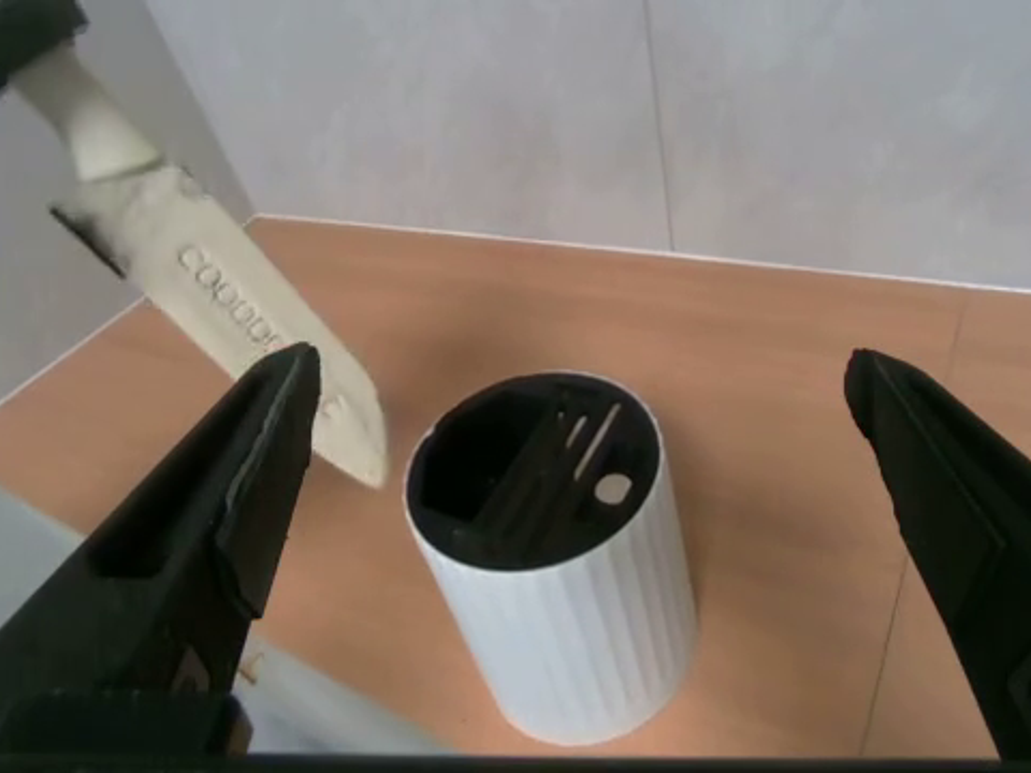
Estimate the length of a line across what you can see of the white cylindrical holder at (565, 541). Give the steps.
Real span ≈ 23.0 cm
Edge pixels: (491, 389), (650, 716)
Span in the image = √((650 - 491)² + (716 - 389)²) = 364 px
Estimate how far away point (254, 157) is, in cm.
117.9
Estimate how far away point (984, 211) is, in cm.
67.4
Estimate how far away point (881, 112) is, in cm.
65.9
